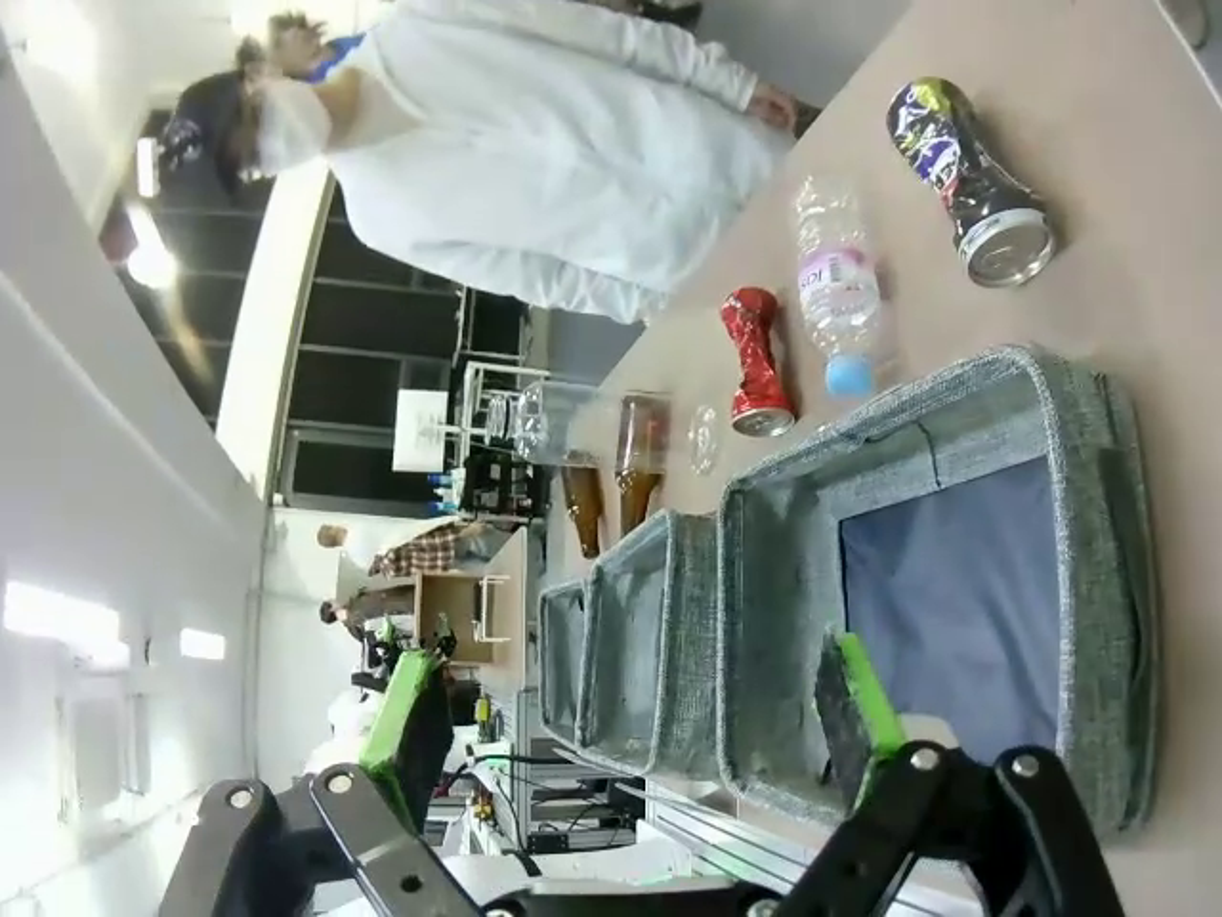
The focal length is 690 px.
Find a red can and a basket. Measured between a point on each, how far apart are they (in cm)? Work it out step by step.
Red can: pixel (757, 358), depth: about 55.5 cm
Basket: pixel (1096, 574), depth: about 22.1 cm
Gap in the image plane: about 15.0 cm
Depth gap = 55.5 - 22.1 = 33.4 cm
Straight-line distance = sqrt(gap in the image plane^2 + depth gap^2) = sqrt(15.0^2 + 33.4^2) = 36.6 cm
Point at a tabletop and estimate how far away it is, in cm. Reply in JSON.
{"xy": [1146, 106], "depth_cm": 23.4}
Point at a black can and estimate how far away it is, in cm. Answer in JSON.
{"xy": [967, 159], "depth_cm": 31.2}
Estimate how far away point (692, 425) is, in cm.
76.7
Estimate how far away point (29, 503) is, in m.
2.015
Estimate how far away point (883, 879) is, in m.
0.069
